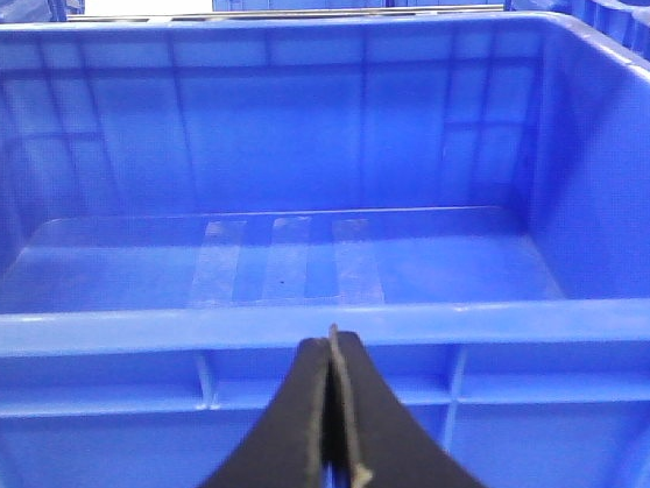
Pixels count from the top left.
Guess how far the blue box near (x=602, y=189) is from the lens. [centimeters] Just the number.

31.8

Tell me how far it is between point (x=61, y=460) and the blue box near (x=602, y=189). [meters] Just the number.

0.290

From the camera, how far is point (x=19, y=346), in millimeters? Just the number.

145

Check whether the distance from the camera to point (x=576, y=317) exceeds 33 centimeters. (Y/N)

N

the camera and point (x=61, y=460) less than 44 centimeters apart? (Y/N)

Y

